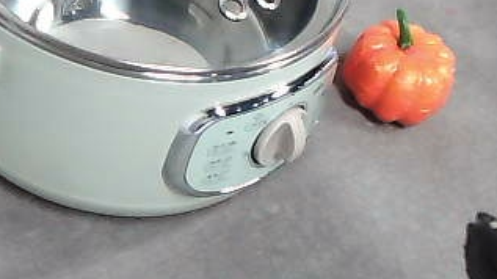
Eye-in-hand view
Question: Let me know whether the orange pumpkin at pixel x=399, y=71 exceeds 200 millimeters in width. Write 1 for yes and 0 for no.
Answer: 0

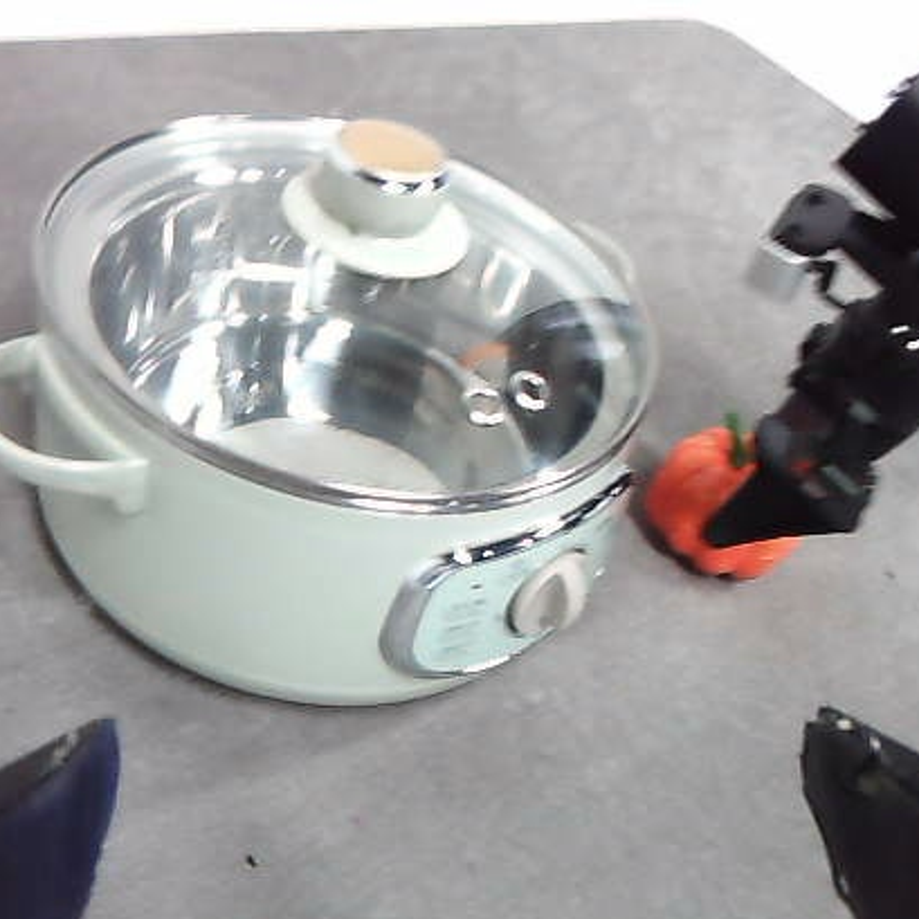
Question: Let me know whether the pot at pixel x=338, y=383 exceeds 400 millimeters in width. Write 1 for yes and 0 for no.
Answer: 0

